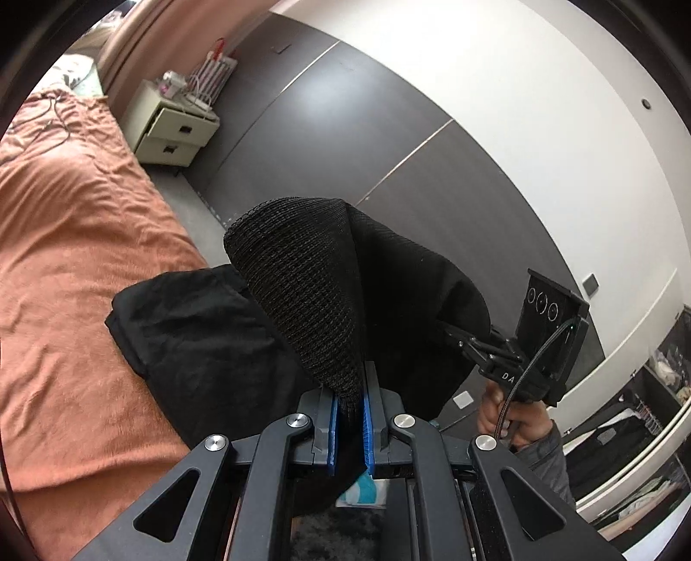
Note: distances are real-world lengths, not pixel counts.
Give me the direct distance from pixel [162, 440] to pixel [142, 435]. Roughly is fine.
Looks like 2cm.
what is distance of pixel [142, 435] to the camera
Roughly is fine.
Its depth is about 17cm.
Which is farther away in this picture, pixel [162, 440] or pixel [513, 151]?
That would be pixel [513, 151].
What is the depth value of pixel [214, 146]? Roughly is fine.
111cm.
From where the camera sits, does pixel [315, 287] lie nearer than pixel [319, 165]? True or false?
true
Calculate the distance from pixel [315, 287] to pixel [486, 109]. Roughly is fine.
Best guess: 123cm.
